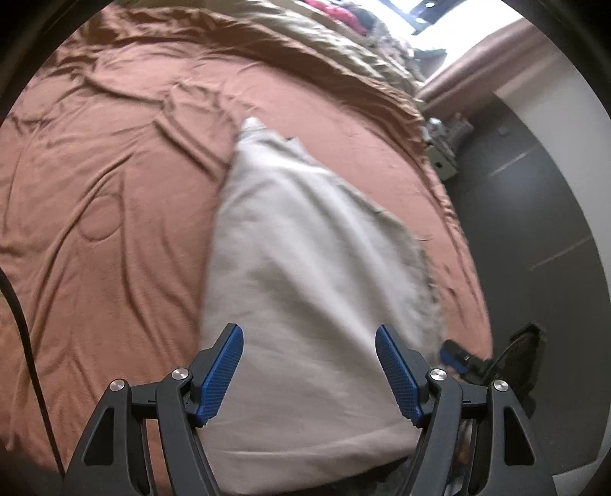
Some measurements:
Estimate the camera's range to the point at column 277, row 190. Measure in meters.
It's roughly 0.240 meters from the lens.

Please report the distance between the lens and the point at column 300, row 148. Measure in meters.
It's about 0.309 meters away.

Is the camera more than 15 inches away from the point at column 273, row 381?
No

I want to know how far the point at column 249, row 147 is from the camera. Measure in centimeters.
I'd say 25.9 centimeters.

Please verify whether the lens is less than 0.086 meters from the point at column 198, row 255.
No

